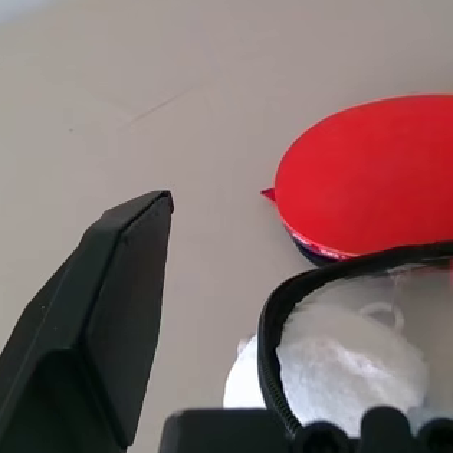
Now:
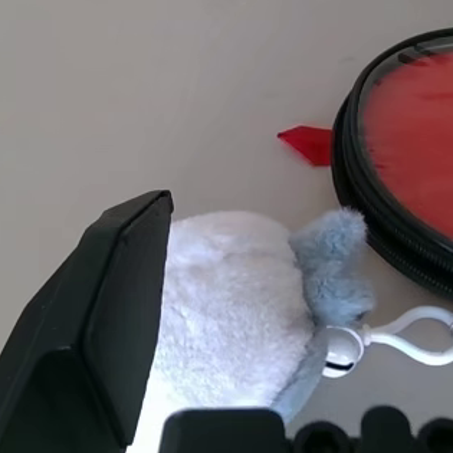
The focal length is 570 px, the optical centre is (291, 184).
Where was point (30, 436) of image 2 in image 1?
on the gripper
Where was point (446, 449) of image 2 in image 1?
on the gripper
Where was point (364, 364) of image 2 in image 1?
out of view
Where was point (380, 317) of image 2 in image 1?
out of view
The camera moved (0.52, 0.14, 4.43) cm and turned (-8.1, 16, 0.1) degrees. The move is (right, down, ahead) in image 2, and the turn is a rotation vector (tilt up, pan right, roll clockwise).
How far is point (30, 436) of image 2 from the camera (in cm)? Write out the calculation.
In image 1: it moves with the camera, so can't triangulate
Depth: about 7.1 cm
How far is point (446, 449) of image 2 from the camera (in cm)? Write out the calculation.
In image 1: it moves with the camera, so can't triangulate
Depth: about 6.1 cm
